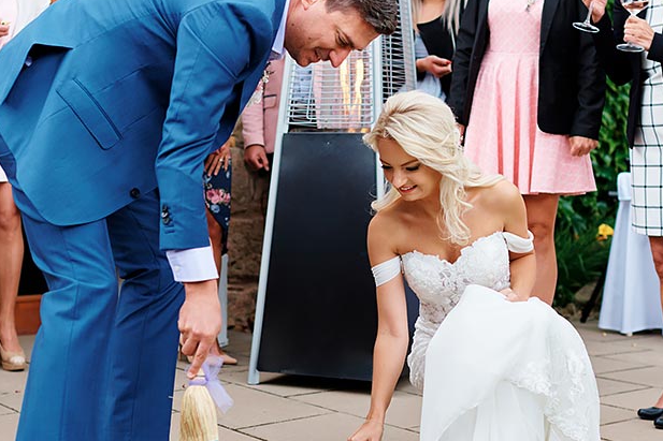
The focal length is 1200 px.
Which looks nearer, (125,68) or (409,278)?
(125,68)

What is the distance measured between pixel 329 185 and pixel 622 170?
3.27 m

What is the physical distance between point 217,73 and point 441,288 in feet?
3.71

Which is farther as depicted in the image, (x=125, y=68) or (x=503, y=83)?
(x=503, y=83)

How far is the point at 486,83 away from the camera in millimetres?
4790

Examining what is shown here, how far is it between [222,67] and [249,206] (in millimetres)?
3835

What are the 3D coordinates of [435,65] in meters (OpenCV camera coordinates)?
(0.47, -0.70, 5.47)

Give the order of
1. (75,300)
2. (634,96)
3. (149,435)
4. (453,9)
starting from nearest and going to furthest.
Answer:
(75,300) < (149,435) < (634,96) < (453,9)

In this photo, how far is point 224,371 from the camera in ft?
17.4

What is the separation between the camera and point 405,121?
3.20m

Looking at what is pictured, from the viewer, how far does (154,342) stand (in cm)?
318

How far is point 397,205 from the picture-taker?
3.43 metres

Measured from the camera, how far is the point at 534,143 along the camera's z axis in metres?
4.70

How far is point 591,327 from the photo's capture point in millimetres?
6772

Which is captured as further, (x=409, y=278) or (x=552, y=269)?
(x=552, y=269)

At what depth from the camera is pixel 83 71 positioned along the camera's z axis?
8.94 feet

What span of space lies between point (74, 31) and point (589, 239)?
490cm

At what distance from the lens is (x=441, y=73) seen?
547cm

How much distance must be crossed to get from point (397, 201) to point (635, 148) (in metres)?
1.40

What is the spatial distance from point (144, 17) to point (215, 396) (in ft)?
3.00

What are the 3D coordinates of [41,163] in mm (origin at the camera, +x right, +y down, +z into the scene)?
(-645, -126, 2691)

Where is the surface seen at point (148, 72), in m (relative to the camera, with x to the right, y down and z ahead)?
(-0.42, -0.34, 2.76)

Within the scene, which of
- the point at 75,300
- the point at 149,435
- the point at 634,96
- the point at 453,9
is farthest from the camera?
the point at 453,9
